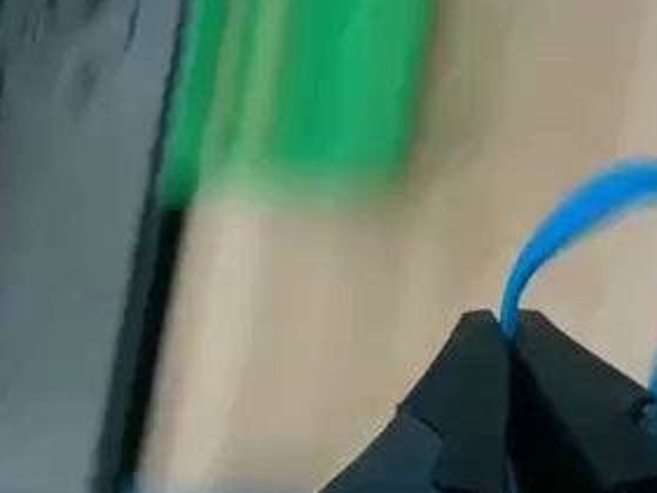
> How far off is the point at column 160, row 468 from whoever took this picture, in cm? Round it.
45 centimeters
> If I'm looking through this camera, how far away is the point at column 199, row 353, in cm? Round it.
44 centimeters
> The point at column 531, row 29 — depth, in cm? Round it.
32 centimeters
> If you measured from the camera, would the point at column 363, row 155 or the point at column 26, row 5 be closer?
the point at column 363, row 155
